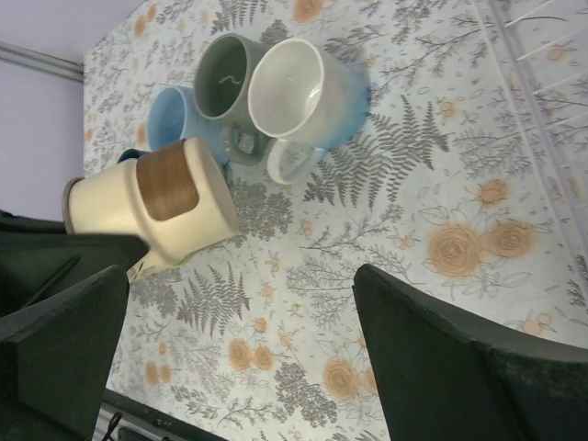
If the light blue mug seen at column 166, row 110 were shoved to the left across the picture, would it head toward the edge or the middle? The edge
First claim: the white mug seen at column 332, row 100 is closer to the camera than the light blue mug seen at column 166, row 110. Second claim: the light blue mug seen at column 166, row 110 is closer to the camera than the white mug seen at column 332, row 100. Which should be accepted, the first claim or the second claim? The first claim
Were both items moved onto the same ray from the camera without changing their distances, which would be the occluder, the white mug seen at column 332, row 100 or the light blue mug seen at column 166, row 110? The white mug
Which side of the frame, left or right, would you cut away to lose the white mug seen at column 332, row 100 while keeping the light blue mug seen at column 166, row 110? Right
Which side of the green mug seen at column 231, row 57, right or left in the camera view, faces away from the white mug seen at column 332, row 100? Left
